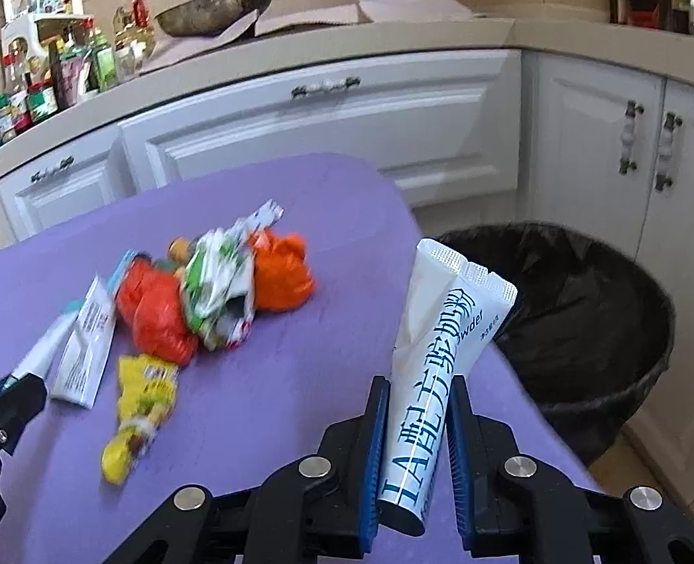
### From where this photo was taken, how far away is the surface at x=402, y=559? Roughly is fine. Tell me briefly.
Roughly 0.12 metres from the viewpoint.

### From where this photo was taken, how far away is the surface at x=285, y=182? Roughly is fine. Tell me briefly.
Roughly 0.45 metres from the viewpoint.

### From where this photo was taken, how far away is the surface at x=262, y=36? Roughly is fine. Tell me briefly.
Roughly 0.68 metres from the viewpoint.

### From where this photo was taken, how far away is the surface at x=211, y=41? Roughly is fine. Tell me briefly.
Roughly 0.76 metres from the viewpoint.

